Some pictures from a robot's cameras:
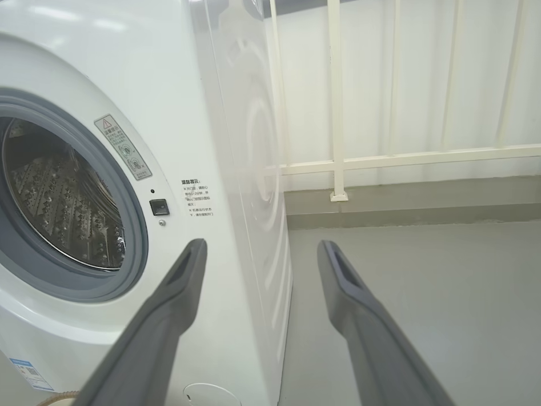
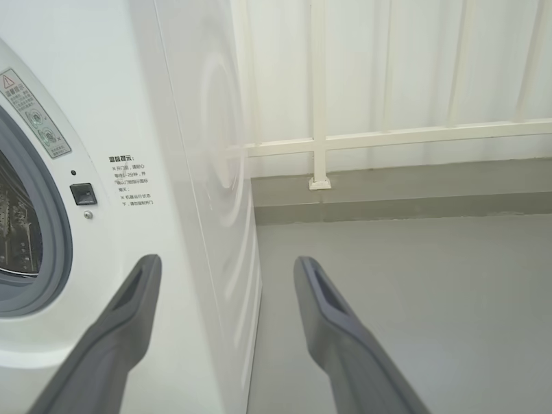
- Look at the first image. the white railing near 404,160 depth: 1193 millimeters
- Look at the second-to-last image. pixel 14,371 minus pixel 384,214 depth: -477 millimeters
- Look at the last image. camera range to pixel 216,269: 408 millimeters
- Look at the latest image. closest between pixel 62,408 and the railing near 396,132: pixel 62,408
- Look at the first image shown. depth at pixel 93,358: 487 millimeters
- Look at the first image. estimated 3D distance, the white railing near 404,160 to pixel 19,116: 1214 millimeters
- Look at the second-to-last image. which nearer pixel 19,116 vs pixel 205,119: pixel 205,119
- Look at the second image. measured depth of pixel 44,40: 232 millimeters
